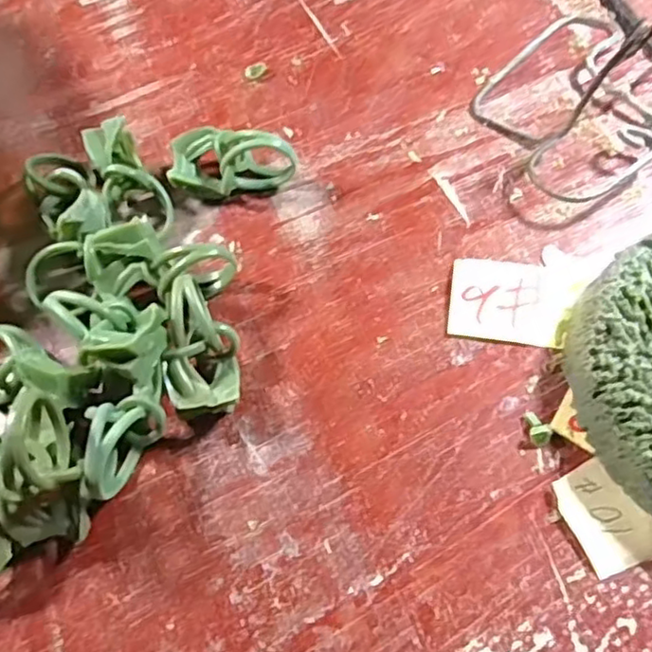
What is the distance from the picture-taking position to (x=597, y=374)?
0.637 ft

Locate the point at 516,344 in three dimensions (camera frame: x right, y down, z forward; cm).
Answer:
(6.4, 0.6, 21.9)

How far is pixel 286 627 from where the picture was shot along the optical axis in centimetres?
18.3

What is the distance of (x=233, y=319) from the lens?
22.7 cm

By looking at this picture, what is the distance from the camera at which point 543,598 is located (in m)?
0.184

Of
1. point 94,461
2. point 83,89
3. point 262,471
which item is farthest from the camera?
point 83,89

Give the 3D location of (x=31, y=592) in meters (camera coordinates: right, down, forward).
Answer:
(-0.085, 0.077, 0.190)

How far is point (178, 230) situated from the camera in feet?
0.803

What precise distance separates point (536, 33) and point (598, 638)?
0.775 feet

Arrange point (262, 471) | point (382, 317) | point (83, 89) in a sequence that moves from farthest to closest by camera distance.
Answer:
point (83, 89) → point (382, 317) → point (262, 471)

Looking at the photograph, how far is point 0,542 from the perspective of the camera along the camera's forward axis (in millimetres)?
182

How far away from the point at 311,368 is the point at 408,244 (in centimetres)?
6.0

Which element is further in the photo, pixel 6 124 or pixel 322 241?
pixel 6 124

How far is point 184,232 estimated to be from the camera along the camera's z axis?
24.5 cm

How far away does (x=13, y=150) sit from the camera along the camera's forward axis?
0.876ft

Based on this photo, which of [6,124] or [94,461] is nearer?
[94,461]

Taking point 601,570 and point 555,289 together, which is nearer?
point 601,570

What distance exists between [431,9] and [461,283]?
14.4cm

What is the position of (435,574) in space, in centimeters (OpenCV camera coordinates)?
(3.1, 7.1, 18.7)

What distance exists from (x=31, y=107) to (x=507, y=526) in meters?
0.249

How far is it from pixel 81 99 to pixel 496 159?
0.174 meters

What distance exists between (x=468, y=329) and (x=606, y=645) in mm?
100

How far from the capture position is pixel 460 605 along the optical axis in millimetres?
184
